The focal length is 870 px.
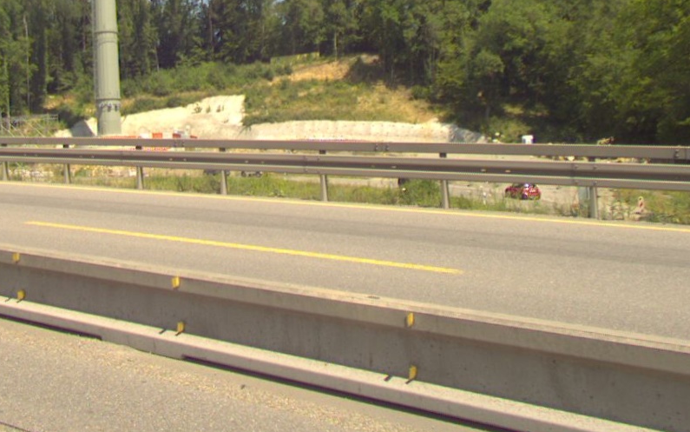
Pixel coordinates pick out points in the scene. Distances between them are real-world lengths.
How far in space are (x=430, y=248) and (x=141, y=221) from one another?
410cm

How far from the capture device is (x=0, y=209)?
12.5m

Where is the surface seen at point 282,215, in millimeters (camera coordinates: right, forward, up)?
(-873, 11919, 10)

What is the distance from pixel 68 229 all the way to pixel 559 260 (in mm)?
5490

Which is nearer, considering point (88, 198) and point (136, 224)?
point (136, 224)

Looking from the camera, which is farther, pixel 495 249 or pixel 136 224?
pixel 136 224

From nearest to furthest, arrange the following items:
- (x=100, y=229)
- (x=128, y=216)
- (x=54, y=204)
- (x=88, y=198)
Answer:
(x=100, y=229), (x=128, y=216), (x=54, y=204), (x=88, y=198)

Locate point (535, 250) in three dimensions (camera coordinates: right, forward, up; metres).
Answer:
(1.81, 9.34, -0.30)

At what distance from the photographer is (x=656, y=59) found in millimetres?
86008

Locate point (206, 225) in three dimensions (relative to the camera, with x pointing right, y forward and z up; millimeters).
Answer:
(-1758, 10956, -135)

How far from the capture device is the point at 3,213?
39.3ft

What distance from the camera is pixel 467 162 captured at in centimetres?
1261

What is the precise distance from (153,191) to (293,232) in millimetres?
5465

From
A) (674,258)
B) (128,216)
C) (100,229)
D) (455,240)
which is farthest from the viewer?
(128,216)

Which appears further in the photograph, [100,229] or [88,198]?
[88,198]

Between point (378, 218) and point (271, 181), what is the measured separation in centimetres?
455

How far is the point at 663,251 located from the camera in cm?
932

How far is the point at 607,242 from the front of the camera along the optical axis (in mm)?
9885

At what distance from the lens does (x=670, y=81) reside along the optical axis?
276 feet

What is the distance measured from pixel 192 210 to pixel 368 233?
3.10 m

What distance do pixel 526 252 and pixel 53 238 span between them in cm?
510

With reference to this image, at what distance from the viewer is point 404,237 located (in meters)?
10.0

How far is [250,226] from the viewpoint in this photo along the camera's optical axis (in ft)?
35.4
